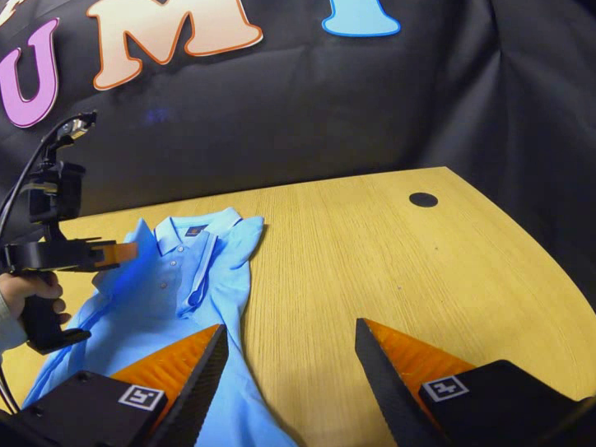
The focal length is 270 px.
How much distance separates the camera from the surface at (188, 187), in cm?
54.4 cm.
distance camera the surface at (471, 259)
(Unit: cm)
30.3 cm.
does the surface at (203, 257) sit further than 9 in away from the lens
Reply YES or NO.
YES.
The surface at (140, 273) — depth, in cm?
34.0 cm.
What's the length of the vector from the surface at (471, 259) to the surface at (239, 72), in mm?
516 mm.
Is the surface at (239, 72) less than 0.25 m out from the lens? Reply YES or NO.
NO.
